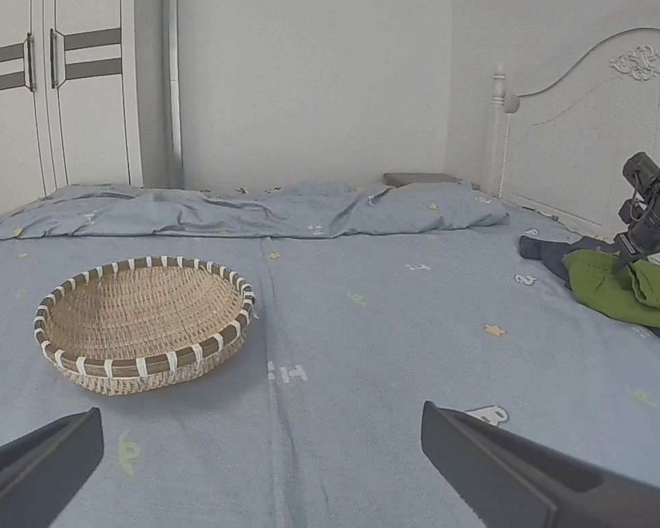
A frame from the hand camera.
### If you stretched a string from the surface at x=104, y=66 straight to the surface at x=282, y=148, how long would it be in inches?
39.2 inches

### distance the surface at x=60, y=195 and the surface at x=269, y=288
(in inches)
37.6 inches

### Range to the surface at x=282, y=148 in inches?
72.0 inches

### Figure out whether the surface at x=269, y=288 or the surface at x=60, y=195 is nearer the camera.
the surface at x=269, y=288

